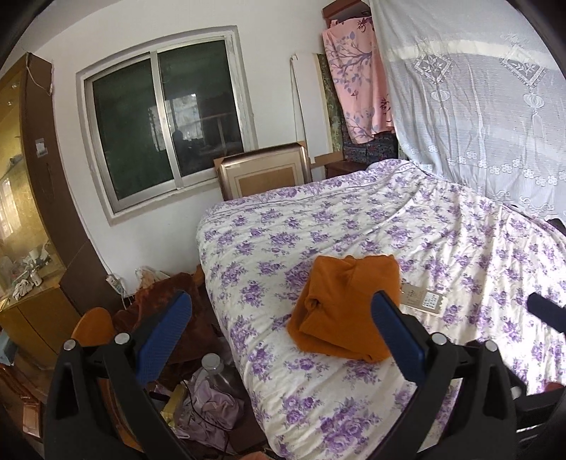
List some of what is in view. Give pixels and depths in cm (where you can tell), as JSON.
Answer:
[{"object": "folded orange garment", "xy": [345, 306], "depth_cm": 29.3}, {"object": "framed panel", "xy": [264, 175], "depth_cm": 146.0}, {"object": "window", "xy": [163, 120]}, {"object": "bottle", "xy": [212, 368], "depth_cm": 40.6}, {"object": "paper tag", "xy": [423, 299], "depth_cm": 30.3}, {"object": "floral bedspread", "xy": [460, 241], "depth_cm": 39.8}]

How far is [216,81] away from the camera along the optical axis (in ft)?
3.98

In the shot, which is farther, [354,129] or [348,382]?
[354,129]

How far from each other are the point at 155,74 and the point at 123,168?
0.70 meters

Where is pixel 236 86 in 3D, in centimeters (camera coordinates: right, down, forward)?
(-30.2, -100.7, 124.5)

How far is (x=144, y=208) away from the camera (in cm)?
127.7

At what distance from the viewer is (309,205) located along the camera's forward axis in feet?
2.35

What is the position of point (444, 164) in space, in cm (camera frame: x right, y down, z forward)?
(72.1, -29.6, 72.1)

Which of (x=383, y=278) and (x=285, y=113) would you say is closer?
(x=383, y=278)

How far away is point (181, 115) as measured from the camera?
1.22 m

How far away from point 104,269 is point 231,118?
147.3cm

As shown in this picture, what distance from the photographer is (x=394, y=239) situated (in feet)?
1.55

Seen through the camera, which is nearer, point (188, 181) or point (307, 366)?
point (307, 366)

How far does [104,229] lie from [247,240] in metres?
1.32

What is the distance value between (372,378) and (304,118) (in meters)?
1.54

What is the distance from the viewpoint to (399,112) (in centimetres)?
82.8

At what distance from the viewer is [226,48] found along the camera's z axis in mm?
1098

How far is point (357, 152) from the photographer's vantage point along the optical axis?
1.43 m
